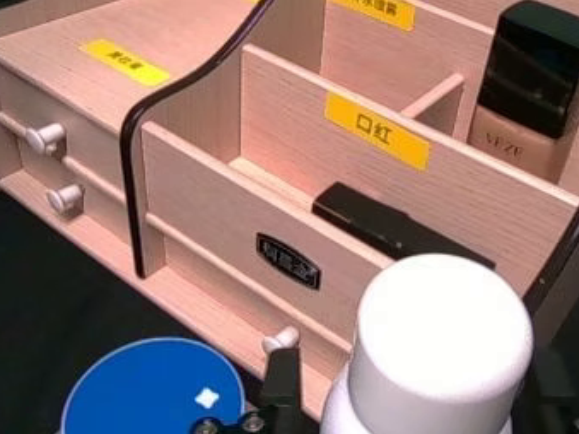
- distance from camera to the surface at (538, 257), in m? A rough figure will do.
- Maybe 0.24 meters.
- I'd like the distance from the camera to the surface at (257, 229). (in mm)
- The surface at (257, 229) sits about 252 millimeters away.
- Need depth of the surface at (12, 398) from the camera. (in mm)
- The camera is 283 millimeters from the surface at (12, 398).
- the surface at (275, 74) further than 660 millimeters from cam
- No.
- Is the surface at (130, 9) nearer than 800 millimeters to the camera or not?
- Yes.
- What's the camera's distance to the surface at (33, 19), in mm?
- It's 338 millimeters away.
